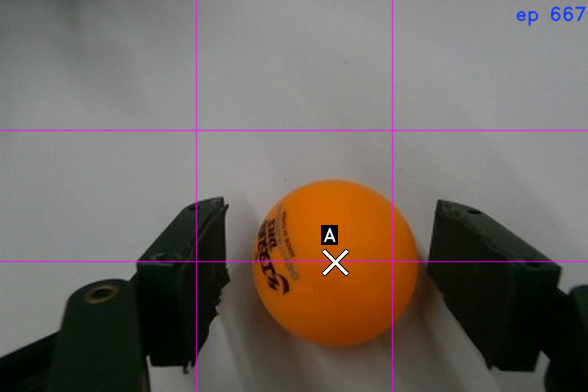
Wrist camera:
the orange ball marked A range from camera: 3 in
